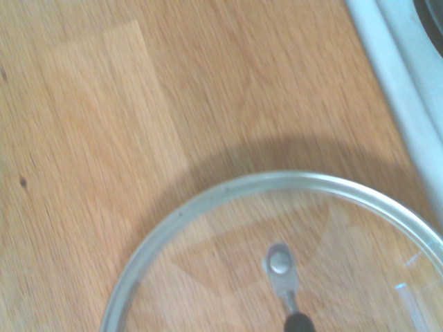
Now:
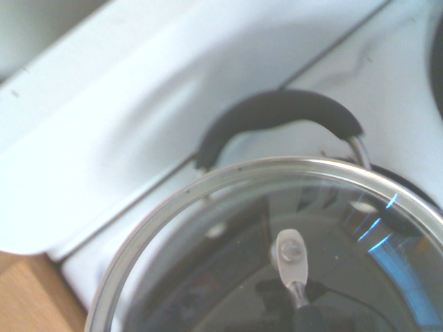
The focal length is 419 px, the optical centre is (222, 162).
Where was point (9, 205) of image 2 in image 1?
out of view
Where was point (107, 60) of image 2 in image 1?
out of view
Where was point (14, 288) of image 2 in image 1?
out of view
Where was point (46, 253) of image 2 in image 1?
out of view
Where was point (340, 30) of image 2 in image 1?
out of view
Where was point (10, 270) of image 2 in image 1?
out of view
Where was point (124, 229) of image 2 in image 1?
out of view
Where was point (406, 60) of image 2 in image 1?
out of view
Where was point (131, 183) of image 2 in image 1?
out of view
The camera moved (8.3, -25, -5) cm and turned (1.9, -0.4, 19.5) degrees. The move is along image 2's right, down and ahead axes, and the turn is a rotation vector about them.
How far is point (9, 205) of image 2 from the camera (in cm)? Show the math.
Same point in image 1: out of view, so can't triangulate
Depth by eye ≈ 22.2 cm
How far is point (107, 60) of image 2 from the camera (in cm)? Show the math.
Same point in image 1: out of view, so can't triangulate
Depth by eye ≈ 20.3 cm
